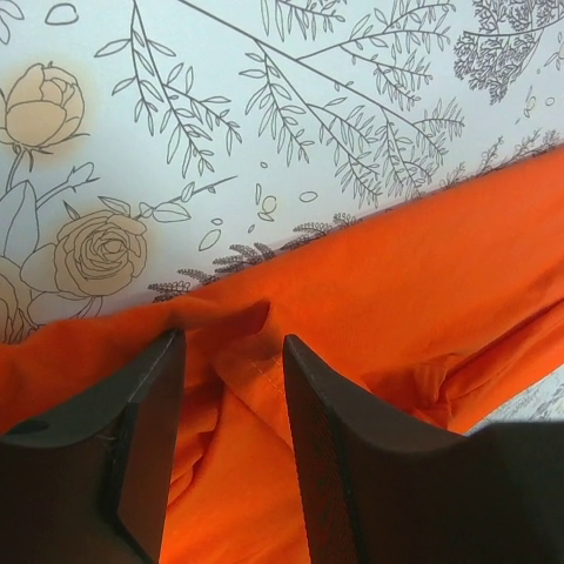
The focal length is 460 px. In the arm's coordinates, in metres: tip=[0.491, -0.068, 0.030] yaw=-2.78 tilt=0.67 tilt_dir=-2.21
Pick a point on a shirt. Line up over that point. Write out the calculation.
Shirt: pixel (431, 306)
Going straight down, the gripper lands at: (218, 331)
Gap right in the picture ≈ 0.123 m
Gap up in the picture ≈ -0.034 m (as if seen from straight overhead; perspective puts the point's pixel above the landing spot)
Picture right, in the arm's axes = (cos(yaw), sin(yaw)) = (cos(-2.78), sin(-2.78)) = (-0.935, -0.354)
Picture up, in the arm's axes = (-sin(yaw), cos(yaw)) = (0.354, -0.935)
Move = gap right × picture right + gap up × picture up = 0.123 × (-0.935, -0.354) + (-0.034) × (0.354, -0.935) = (-0.127, -0.012) m
Goal = tip + move = (0.491, -0.068) + (-0.127, -0.012) = (0.364, -0.080) m
Distance to move = √((-0.127)² + (-0.012)²) = 0.128 m
Lined up already (within 0.02 m)? 0.128 ≥ 0.02, so no
